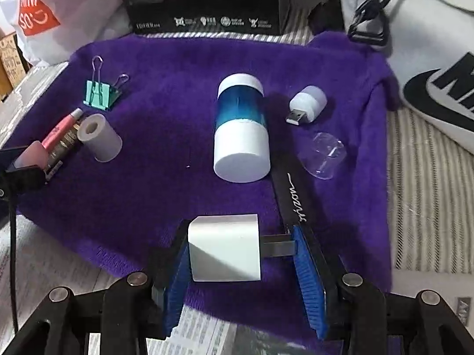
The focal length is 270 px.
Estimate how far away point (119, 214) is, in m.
0.18
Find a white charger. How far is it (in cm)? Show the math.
Pixel: (308, 103)
Opposite edges: (294, 96), (316, 118)
Apparent size = √((316 - 294)² + (118 - 96)²) = 31 px
Actual size ≈ 2.3 cm
Depth = focal length · actual size / apparent size = 270 · 2.3 / 31 = 20.0 cm
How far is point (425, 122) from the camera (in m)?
0.20
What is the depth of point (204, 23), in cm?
30.2
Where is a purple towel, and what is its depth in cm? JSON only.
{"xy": [121, 208], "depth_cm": 18.2}
